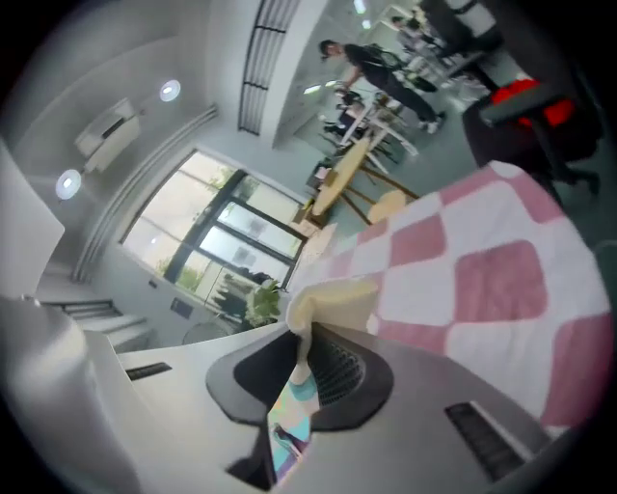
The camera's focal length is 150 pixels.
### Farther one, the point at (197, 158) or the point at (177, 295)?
The point at (197, 158).

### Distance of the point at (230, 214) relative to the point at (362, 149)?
Approximately 360 centimeters.

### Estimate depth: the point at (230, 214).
Approximately 347 centimeters.

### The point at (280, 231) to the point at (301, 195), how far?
Approximately 120 centimeters.

